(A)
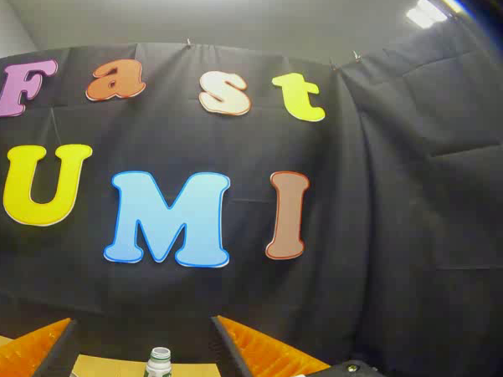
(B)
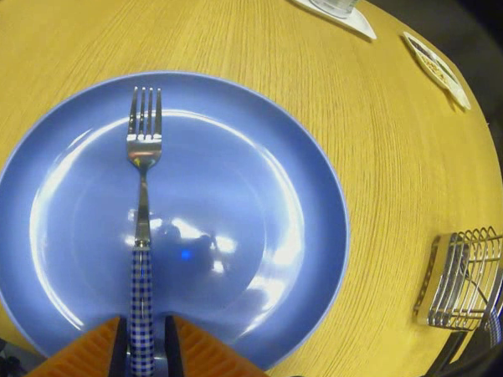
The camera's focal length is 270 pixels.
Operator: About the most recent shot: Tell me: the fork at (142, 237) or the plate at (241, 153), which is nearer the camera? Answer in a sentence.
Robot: When the fork at (142, 237) and the plate at (241, 153) are compared by distance to the camera, the closer is the fork.
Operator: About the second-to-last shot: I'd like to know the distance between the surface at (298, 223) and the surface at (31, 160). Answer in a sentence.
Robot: Taking depth into account, the surface at (298, 223) and the surface at (31, 160) are 0.685 m apart.
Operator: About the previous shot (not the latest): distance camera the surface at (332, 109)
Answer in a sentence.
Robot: From the look of it, the surface at (332, 109) is 0.796 m from the camera.
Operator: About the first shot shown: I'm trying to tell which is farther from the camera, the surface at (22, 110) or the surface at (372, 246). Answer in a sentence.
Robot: Of the surface at (22, 110) and the surface at (372, 246), the more distant from the viewpoint is the surface at (372, 246).
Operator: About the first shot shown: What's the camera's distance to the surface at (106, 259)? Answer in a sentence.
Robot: The surface at (106, 259) appears at a camera distance of 0.503 m.
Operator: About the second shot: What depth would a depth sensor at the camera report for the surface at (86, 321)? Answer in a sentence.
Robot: The depth at the surface at (86, 321) is 0.100 m.
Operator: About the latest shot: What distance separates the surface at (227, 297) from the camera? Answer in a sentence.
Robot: The z-distance from the camera to the surface at (227, 297) is 0.128 m.
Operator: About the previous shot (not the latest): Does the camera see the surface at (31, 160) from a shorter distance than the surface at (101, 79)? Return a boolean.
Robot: true
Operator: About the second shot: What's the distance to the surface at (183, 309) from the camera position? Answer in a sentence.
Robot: The camera sees the surface at (183, 309) at a depth of 0.119 m.
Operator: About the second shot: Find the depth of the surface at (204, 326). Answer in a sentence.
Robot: The surface at (204, 326) sits 0.120 m from the camera.
